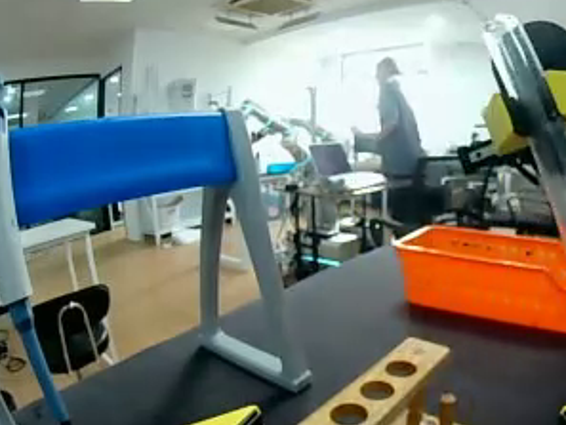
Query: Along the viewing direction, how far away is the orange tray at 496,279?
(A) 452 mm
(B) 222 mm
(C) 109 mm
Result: A
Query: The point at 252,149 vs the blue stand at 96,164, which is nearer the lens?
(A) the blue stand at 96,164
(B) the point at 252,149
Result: A
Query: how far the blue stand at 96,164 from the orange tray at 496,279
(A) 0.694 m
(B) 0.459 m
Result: B
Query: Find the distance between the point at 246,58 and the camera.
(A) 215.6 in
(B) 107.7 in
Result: A
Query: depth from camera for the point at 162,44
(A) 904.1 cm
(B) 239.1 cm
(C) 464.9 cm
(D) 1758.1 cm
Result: C
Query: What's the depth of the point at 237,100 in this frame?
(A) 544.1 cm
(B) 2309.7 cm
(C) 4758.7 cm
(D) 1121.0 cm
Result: A
